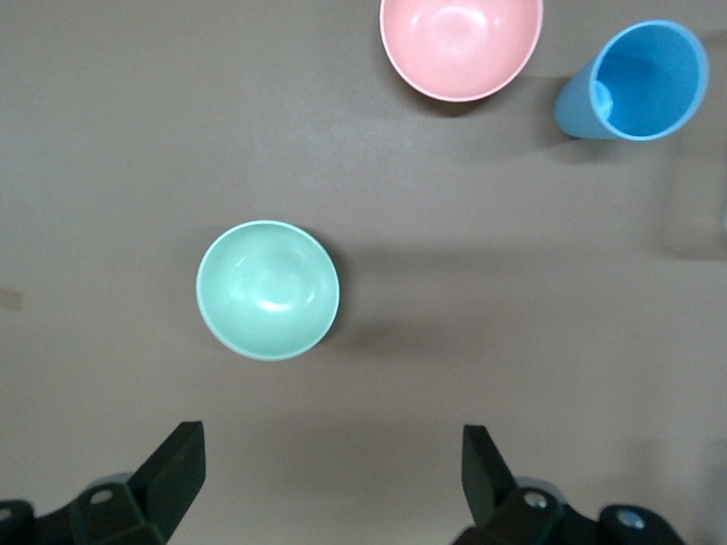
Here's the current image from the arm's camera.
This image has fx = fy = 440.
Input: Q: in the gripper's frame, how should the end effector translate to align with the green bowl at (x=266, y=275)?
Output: left: 9.0 cm, then up: 2.4 cm
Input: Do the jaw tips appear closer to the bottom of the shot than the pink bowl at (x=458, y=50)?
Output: yes
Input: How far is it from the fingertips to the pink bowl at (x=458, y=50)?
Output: around 37.5 cm
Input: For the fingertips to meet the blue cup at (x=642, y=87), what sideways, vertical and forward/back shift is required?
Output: right: 25.3 cm, then up: 19.5 cm, then forward: 23.6 cm
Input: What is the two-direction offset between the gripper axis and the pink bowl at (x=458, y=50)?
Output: right: 9.9 cm, then up: 23.8 cm
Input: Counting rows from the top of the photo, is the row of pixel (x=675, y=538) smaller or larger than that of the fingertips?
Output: larger
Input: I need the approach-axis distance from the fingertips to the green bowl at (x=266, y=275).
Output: around 29.8 cm
